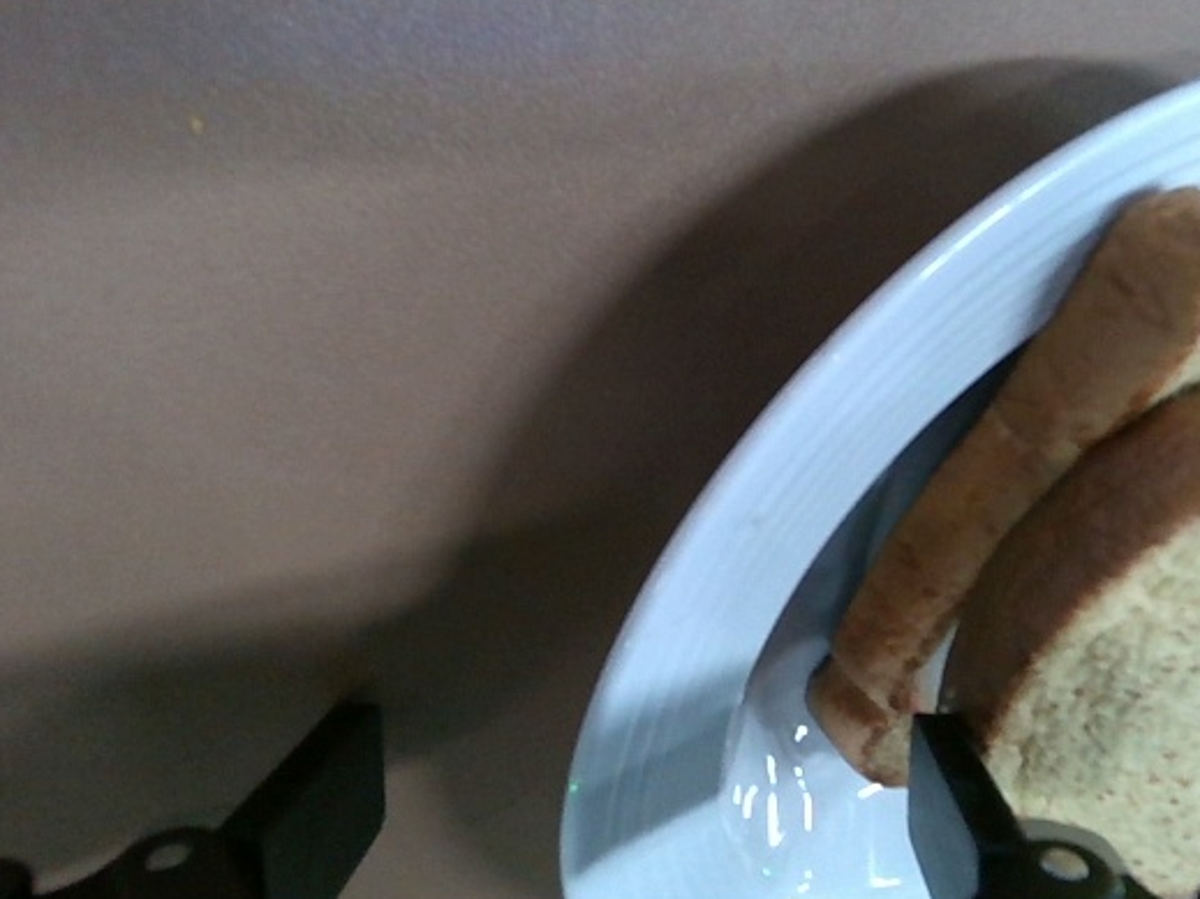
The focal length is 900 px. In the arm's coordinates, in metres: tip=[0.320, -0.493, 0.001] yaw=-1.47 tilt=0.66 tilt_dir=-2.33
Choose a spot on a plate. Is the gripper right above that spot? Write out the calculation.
Plate: at (722, 837)
Going straight down, the gripper lands at: (649, 759)
Gap right in the image ≈ 0.009 m
Gap up in the image ≈ -0.015 m
Image right, in the arm's axes = (cos(yaw), sin(yaw)) = (cos(-1.47), sin(-1.47)) = (0.101, -0.995)
Image up, in the arm's axes = (-sin(yaw), cos(yaw)) = (0.995, 0.101)
Move = gap right × image right + gap up × image up = 0.009 × (0.101, -0.995) + (-0.015) × (0.995, 0.101) = (-0.014, -0.010) m
New position = tip + move = (0.320, -0.493) + (-0.014, -0.010) = (0.306, -0.503) m
Length of the move = √((-0.014)² + (-0.010)²) = 0.017 m
Lined up (within 0.02 m)? 0.017 < 0.02, so yes
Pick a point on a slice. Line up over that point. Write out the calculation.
Slice: at (1198, 290)
Going straight down, the gripper lands at: (649, 759)
Gap right in the image ≈ 0.062 m
Gap up in the image ≈ 0.094 m
Image right, in the arm's axes = (cos(yaw), sin(yaw)) = (cos(-1.47), sin(-1.47)) = (0.101, -0.995)
Image up, in the arm's axes = (-sin(yaw), cos(yaw)) = (0.995, 0.101)
Move = gap right × image right + gap up × image up = 0.062 × (0.101, -0.995) + 0.094 × (0.995, 0.101) = (0.100, -0.052) m
New position = tip + move = (0.320, -0.493) + (0.100, -0.052) = (0.420, -0.545) m
Length of the move = √(0.100² + (-0.052)²) = 0.113 m
Lined up to begin with (within 0.02 m)? 0.113 ≥ 0.02, so no
